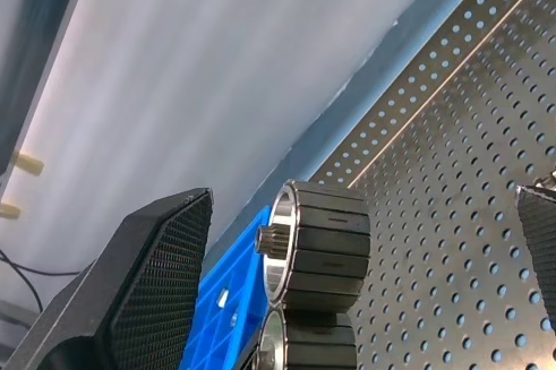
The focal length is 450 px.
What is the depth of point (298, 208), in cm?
13.1
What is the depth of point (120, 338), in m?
0.062
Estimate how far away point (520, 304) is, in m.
0.248
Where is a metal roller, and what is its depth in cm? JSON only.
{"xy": [313, 243], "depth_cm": 12.6}
